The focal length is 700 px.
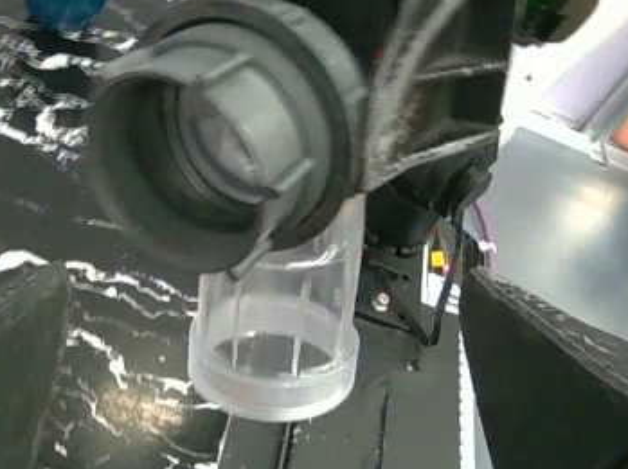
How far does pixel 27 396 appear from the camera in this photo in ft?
0.41

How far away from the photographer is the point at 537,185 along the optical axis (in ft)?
2.44

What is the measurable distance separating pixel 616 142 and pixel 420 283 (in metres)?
0.40

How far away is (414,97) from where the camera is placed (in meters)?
0.19

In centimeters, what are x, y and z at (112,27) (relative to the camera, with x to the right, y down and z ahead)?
(-19.6, -20.1, 66.0)

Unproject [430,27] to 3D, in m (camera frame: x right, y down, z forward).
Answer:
(0.031, -0.055, 0.186)

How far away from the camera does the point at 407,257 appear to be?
0.59 metres

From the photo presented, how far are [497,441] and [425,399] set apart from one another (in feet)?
1.29

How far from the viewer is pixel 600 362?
9.8cm

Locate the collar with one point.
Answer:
(222, 133)

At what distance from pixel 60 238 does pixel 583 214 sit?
52.3 cm

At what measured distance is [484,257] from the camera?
0.64m

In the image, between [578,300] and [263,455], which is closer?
[263,455]

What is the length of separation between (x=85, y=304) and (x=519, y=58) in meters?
0.34

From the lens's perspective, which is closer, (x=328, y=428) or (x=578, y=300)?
(x=328, y=428)

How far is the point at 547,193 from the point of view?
74.4 cm

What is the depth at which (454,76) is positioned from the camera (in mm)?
206
